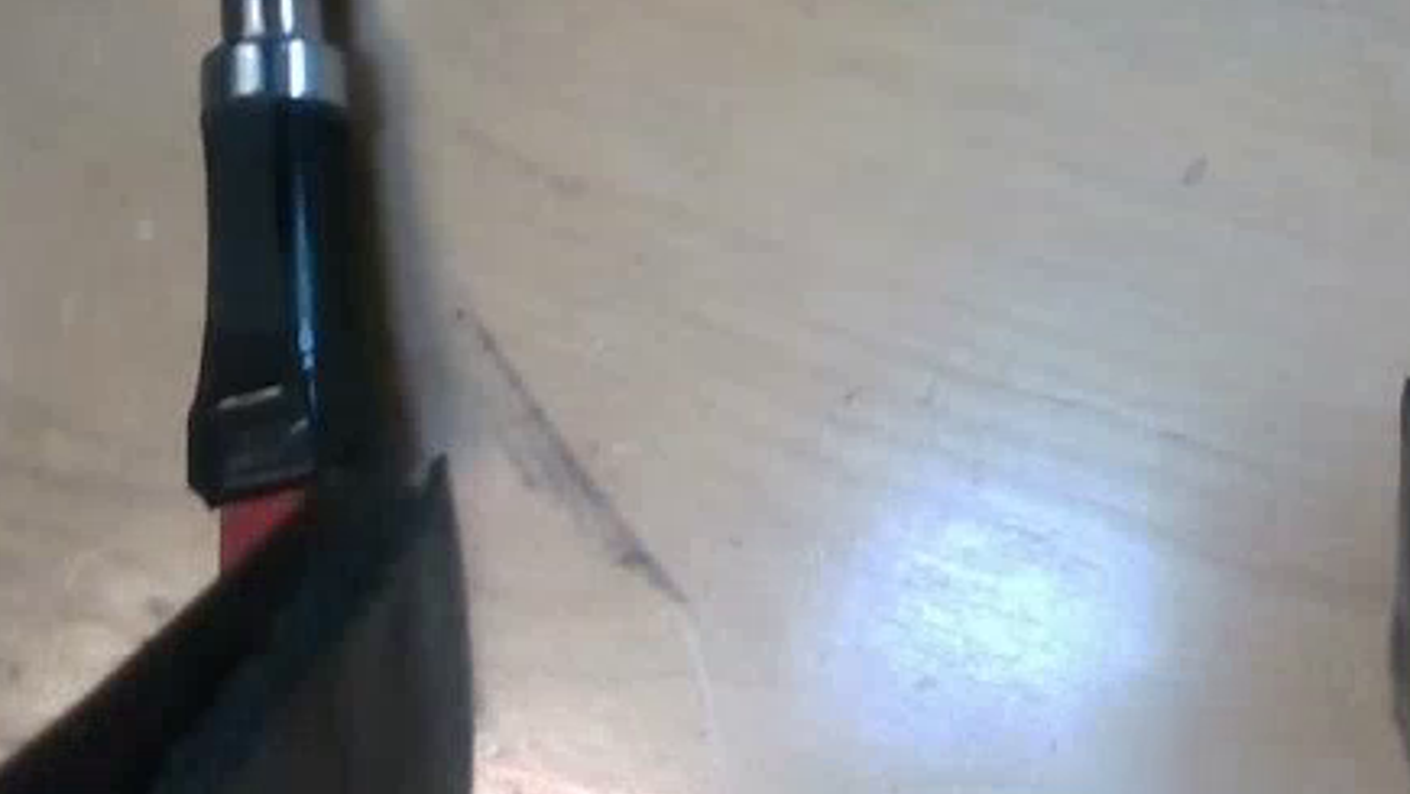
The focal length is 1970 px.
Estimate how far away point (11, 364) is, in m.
0.381
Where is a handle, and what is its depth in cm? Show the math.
Location: (286, 409)
Edges: (283, 98), (283, 487)
Apparent size = 487 - 98 = 389 px
Actual size ≈ 6.9 cm
Depth = focal length * actual size / apparent size = 1970 * 6.9 / 389 = 34.9 cm
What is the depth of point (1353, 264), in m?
0.323
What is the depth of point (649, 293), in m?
0.352
